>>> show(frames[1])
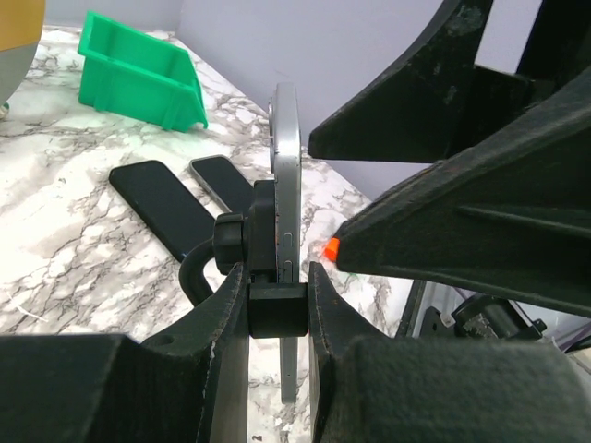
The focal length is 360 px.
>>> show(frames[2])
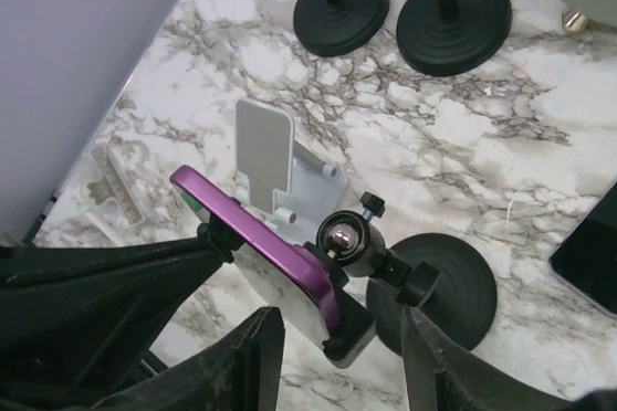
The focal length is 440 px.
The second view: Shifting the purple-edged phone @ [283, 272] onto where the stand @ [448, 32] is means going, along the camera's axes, 4.3 in right, 8.8 in up and 11.0 in forward.
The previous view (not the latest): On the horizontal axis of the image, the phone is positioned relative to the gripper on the left.
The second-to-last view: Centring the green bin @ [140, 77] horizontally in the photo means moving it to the right.
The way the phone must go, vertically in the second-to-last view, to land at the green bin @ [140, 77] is up.
